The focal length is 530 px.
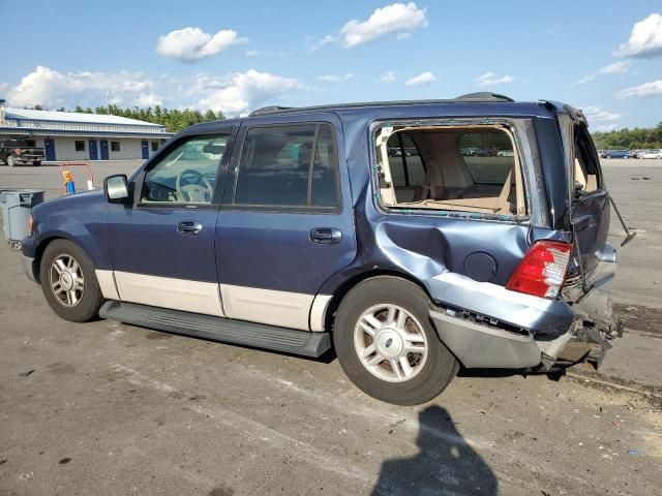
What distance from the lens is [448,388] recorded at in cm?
374

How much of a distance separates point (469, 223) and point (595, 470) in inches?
58.3

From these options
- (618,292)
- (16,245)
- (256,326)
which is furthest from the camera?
(16,245)

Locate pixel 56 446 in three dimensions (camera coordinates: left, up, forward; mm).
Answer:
(1552, -1125, 3006)

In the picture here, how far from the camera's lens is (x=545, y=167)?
305cm

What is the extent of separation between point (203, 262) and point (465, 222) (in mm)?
2017

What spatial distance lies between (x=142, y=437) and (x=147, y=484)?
46 centimetres

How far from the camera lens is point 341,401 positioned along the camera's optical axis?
355cm

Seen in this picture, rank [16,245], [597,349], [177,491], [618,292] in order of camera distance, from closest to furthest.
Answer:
1. [177,491]
2. [597,349]
3. [618,292]
4. [16,245]

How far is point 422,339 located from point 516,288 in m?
0.68

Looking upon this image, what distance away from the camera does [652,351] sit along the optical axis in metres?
4.39

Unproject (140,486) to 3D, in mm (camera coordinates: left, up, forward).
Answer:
(957, -1196, 2668)

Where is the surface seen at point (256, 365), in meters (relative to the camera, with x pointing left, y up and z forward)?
(0.58, -0.91, 4.14)

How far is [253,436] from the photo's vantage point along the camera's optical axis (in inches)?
123

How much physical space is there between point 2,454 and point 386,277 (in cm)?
243

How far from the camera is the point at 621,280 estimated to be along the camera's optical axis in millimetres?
6762

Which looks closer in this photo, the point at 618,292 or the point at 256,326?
the point at 256,326

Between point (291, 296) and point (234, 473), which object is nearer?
point (234, 473)

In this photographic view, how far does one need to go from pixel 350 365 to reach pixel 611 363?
2.13 meters

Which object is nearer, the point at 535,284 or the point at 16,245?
the point at 535,284

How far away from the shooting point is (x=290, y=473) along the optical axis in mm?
2766

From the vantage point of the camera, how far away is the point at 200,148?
434cm

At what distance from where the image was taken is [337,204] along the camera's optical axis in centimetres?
358
